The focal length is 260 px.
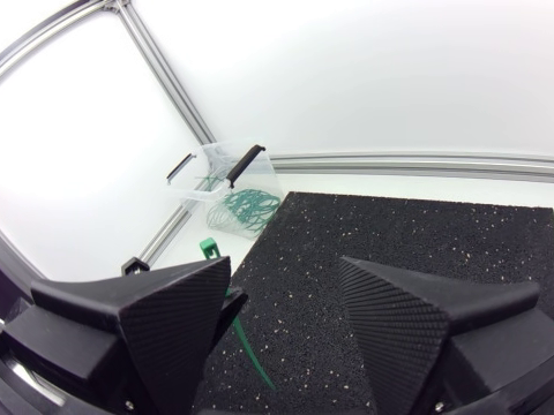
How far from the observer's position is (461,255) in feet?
1.095

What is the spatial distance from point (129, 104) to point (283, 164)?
51.5 cm

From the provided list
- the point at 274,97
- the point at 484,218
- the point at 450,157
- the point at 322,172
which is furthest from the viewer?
the point at 322,172

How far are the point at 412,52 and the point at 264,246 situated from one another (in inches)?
19.35

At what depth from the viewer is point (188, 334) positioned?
0.073 metres

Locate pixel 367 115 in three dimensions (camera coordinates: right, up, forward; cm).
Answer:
(19.7, 20.0, 52.5)

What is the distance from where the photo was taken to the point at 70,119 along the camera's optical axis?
0.541 metres

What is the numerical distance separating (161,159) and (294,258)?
21.93 inches

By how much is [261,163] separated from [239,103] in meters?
0.239

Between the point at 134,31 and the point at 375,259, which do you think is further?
the point at 134,31

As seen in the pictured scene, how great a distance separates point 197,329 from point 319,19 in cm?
52.6

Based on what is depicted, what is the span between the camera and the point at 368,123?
538 mm

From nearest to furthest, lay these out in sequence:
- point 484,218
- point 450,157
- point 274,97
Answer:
point 484,218 < point 450,157 < point 274,97

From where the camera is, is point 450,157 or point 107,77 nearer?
point 450,157

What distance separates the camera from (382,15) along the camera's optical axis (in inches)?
13.29

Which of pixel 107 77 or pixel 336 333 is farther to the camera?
pixel 107 77

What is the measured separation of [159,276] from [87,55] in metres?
0.840

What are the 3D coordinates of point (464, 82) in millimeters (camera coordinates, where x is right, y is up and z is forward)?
(336, 222, 343)

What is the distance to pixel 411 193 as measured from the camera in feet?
1.595

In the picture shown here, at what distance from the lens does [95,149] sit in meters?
0.614

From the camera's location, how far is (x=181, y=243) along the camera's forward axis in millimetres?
752

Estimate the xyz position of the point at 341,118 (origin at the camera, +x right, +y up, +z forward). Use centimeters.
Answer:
(14.7, 20.6, 56.8)

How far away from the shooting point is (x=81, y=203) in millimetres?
598
